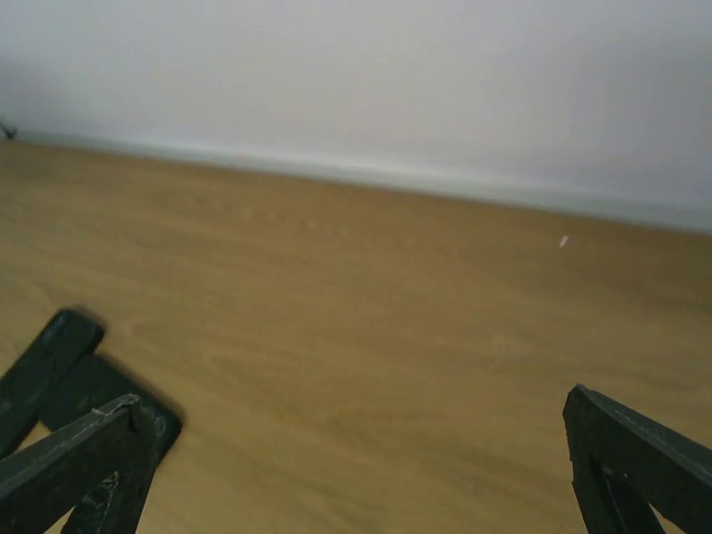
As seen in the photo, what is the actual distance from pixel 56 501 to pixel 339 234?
0.391m

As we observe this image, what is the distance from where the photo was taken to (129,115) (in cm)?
60.8

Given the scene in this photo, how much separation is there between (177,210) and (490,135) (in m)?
0.375

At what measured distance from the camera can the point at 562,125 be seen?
0.364 m

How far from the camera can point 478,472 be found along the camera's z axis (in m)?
0.302

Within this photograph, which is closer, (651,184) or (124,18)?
(651,184)

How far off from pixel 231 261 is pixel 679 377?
406 mm

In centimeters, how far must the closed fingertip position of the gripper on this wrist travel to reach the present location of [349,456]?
25.9

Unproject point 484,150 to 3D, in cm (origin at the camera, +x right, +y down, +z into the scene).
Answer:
(12.3, -11.5, 42.2)

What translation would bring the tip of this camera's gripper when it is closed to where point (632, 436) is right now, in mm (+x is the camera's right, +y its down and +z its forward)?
(45, -5, -24)

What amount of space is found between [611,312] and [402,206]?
0.212 m

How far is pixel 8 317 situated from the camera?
51.4 cm

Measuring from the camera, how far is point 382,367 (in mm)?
362

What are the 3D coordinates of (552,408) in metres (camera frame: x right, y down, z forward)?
(0.140, 0.101, 0.311)

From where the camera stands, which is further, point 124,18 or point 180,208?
point 180,208

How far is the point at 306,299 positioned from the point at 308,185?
0.150 metres

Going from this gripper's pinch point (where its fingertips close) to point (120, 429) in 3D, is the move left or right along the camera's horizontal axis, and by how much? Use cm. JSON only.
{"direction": "left", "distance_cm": 4.6}

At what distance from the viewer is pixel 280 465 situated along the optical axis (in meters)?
0.340

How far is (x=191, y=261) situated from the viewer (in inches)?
19.06

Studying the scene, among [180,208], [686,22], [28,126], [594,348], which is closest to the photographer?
[686,22]

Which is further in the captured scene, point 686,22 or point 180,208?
point 180,208

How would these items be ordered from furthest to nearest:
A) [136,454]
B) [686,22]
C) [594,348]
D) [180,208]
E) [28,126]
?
[28,126]
[180,208]
[594,348]
[686,22]
[136,454]

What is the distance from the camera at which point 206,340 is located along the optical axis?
42.2cm

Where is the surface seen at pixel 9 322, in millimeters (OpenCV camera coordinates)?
(-413, 63, 510)

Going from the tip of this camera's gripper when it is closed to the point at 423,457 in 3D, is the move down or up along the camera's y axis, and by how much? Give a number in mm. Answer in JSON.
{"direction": "down", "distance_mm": 105}

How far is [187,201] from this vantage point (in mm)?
541

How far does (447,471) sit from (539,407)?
8.0 cm
